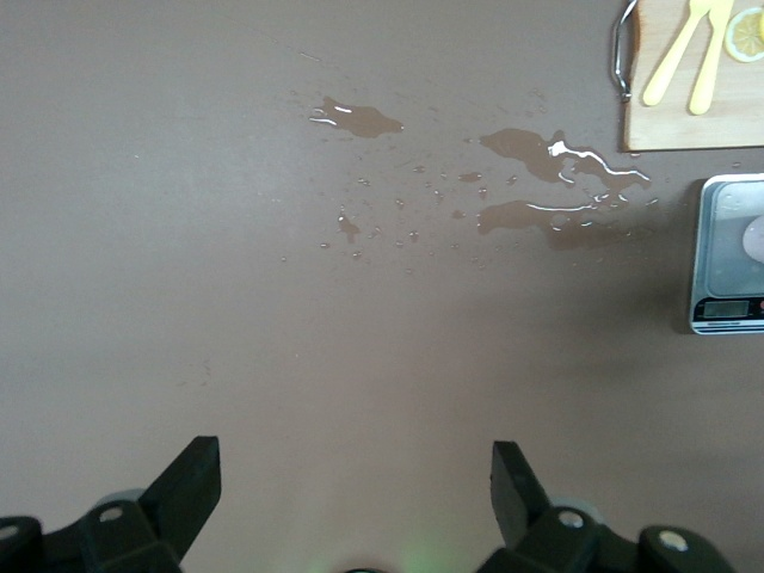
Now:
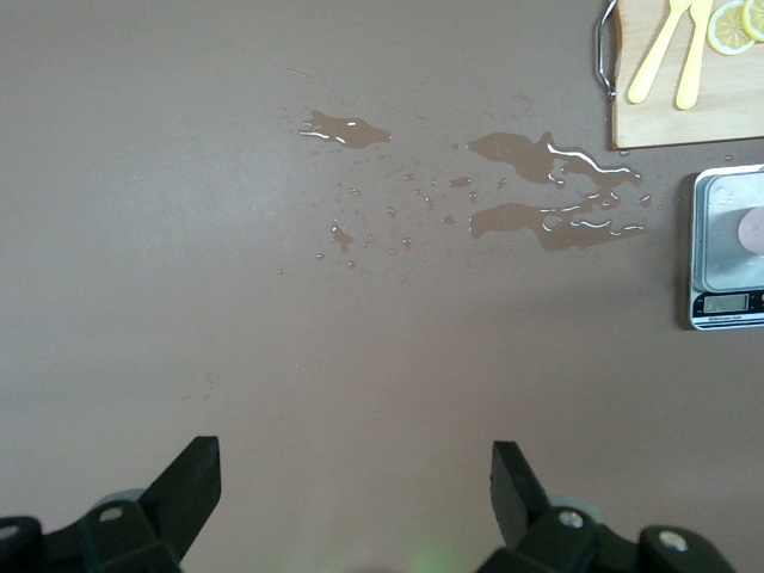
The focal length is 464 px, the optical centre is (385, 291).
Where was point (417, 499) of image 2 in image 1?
[412, 493]
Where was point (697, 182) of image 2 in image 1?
[705, 187]
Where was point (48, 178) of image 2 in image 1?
[45, 153]
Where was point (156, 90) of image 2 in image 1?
[163, 67]
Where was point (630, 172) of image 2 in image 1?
[640, 175]
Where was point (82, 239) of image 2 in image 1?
[80, 218]
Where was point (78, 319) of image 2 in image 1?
[72, 300]
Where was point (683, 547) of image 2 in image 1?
on the gripper
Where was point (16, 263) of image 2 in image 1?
[8, 239]
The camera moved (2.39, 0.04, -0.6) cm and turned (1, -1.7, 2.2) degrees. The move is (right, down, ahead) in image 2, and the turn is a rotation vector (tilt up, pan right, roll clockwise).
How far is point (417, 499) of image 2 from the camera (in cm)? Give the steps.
Match in image 1: (412, 493)
Lens distortion: small
With the camera's turn undone = (412, 493) rotated by (-1, 1.7, -2.2) degrees = (434, 502)
Parallax in x = 434 − 417 = 17 px
Pixels from centre = 434 − 385 = 49 px
Depth = (focal length × move right − pixels from centre × move ahead) ÷ parallax = (464 × 2.39 − 49 × (-0.6)) ÷ 17 = (1108.96 − (-29.4)) ÷ 17 = 1138.36 ÷ 17 = 67.0 cm
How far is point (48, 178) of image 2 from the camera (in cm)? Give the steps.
Match in image 1: (45, 153)
Lens distortion: small
With the camera's turn undone = (45, 153) rotated by (-1, 1.7, -2.2) degrees = (63, 177)
Parallax in x = 63 − 48 = 15 px
Pixels from centre = 63 − 385 = -322 px
Depth = (focal length × move right − pixels from centre × move ahead) ÷ parallax = (464 × 2.39 − (-322) × (-0.6)) ÷ 15 = (1108.96 − 193.2) ÷ 15 = 915.76 ÷ 15 = 61.1 cm
